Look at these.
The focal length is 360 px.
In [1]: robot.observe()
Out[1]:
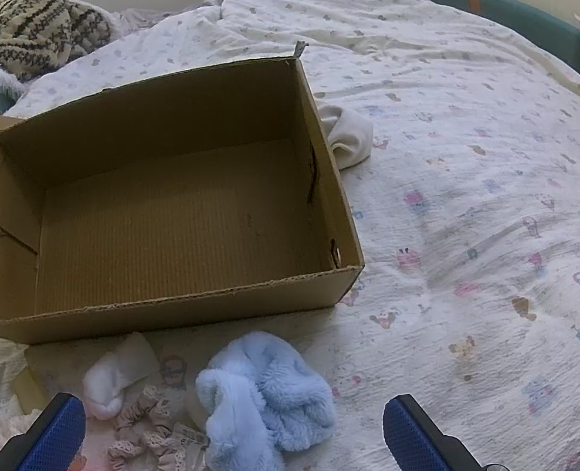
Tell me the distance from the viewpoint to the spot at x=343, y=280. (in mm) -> 215 millimeters.
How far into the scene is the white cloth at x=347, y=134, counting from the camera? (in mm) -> 363 millimeters.
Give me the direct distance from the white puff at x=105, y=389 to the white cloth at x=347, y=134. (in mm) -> 319 millimeters.
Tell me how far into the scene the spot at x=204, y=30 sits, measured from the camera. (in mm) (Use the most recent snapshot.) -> 849 millimeters.
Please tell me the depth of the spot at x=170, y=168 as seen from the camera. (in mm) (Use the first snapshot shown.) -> 344 millimeters.
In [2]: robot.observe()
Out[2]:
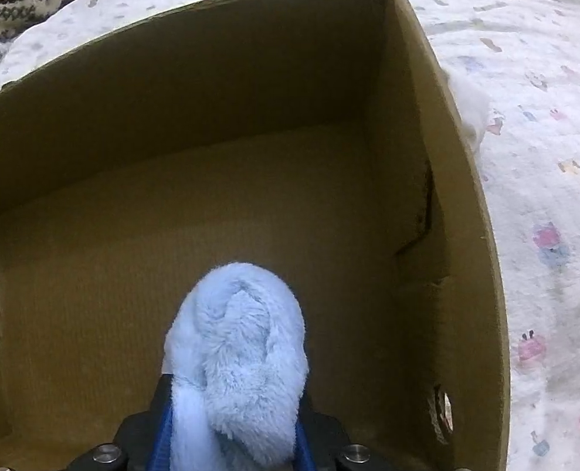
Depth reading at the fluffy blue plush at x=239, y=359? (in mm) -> 94 millimeters.
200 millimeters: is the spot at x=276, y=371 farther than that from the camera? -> No.
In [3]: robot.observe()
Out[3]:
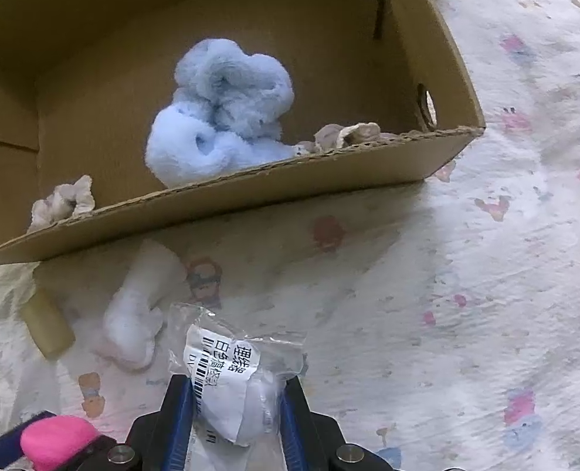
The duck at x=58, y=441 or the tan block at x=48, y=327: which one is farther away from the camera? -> The tan block.
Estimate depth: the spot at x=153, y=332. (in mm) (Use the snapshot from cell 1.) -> 258 millimeters.
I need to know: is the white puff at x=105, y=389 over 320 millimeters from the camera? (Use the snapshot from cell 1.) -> No.
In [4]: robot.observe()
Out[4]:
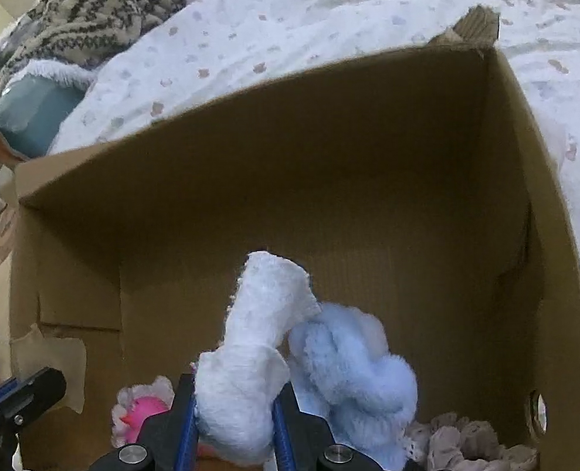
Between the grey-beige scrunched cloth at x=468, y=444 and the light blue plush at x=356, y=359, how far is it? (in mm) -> 77 millimeters.
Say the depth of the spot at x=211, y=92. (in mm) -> 500 millimeters.
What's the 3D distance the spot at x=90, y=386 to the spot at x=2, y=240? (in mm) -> 2351 millimeters.
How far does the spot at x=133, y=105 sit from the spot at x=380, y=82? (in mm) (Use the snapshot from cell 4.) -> 455 millimeters.
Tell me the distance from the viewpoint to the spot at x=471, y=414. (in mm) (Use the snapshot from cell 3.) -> 121 millimeters.
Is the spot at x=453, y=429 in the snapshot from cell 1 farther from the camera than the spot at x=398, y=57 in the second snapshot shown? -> Yes.
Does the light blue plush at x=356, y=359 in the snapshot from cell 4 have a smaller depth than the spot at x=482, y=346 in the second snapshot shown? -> No.
